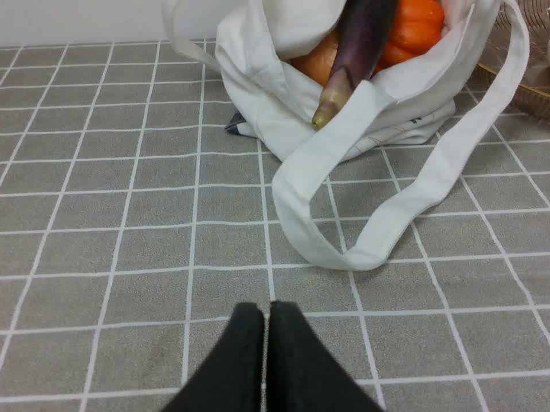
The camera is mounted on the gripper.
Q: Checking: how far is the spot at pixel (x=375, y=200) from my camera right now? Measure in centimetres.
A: About 36.5 centimetres from the camera.
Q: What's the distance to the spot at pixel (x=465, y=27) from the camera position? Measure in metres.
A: The spot at pixel (x=465, y=27) sits about 0.379 metres away.
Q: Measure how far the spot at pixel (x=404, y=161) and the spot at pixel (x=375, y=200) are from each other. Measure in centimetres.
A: I get 5.3 centimetres.
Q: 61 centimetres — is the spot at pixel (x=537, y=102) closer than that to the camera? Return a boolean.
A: True
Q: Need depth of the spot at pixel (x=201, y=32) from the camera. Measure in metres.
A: Close to 0.572 metres.
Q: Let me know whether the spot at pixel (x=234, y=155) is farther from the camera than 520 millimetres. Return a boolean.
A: False
